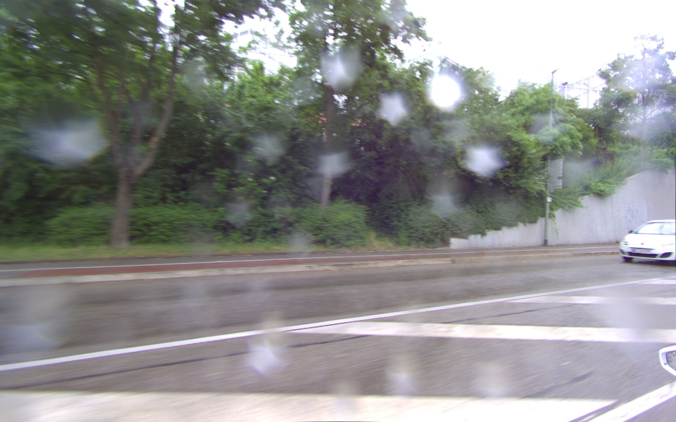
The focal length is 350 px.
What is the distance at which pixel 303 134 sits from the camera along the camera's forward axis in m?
14.2

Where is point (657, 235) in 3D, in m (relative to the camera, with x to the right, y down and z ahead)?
(10.68, 0.70, 11.70)

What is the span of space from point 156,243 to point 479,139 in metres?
13.2

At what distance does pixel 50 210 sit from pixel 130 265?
23.7 ft

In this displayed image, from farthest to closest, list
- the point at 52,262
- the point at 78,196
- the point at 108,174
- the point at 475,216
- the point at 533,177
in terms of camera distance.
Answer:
the point at 533,177 > the point at 475,216 > the point at 108,174 > the point at 78,196 > the point at 52,262

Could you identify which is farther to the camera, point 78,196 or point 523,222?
point 523,222

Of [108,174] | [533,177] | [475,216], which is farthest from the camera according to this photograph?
[533,177]

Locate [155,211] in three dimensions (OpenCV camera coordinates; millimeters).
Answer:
(-6718, -86, 12599)

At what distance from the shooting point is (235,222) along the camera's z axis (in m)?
13.6

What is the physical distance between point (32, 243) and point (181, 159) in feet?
18.5

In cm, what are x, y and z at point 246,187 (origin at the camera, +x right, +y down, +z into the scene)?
(-364, -96, 1338)

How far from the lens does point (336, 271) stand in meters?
8.71

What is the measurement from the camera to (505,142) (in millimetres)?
14374

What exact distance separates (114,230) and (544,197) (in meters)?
17.9

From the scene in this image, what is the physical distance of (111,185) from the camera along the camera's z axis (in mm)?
13142

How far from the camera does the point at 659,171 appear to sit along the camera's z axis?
22.0 m

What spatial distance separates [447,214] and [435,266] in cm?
538

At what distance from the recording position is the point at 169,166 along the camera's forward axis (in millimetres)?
15167

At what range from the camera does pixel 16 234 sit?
41.7 ft

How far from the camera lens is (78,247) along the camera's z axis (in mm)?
10412

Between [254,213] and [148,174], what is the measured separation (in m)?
5.05

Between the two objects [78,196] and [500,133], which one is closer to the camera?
[78,196]

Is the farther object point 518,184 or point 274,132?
point 518,184
